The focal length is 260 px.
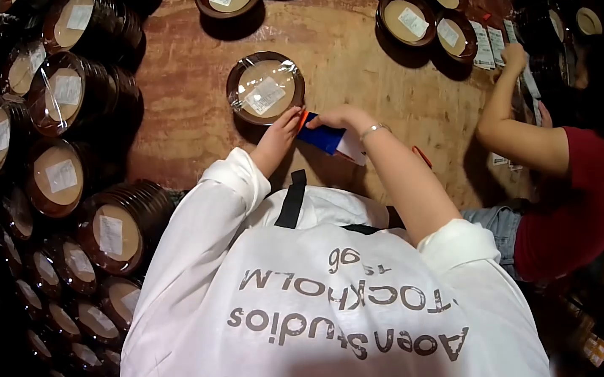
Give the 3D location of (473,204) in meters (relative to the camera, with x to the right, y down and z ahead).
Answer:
(0.509, 0.047, 0.643)

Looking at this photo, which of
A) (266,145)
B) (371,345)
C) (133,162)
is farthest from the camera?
(133,162)

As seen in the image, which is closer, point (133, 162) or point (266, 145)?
point (266, 145)

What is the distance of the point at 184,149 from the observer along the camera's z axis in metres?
0.53

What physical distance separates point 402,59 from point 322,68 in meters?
0.21

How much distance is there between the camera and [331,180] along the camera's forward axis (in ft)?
1.92

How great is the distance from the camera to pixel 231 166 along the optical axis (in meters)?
0.36

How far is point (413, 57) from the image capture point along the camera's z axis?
1.741 ft

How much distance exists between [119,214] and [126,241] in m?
0.05

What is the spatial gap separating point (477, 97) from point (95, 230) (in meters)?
0.95

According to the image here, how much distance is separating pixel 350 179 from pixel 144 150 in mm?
484

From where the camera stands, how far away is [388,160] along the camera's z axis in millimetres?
308

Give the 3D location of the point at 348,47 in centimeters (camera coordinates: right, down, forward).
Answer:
(11.1, -32.2, 52.6)

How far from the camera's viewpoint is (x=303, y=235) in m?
0.31

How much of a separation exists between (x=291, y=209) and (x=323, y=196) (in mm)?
87

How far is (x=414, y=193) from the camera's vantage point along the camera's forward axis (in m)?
0.27

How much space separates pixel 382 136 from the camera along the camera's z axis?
12.83 inches

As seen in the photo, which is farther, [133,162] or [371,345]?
[133,162]

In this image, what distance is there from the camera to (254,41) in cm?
50.2

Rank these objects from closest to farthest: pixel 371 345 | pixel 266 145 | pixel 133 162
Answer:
1. pixel 371 345
2. pixel 266 145
3. pixel 133 162

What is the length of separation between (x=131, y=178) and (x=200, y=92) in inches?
10.64

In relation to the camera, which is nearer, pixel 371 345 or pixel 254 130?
pixel 371 345

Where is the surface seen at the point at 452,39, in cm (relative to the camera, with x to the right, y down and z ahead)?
(39.3, -37.8, 50.2)
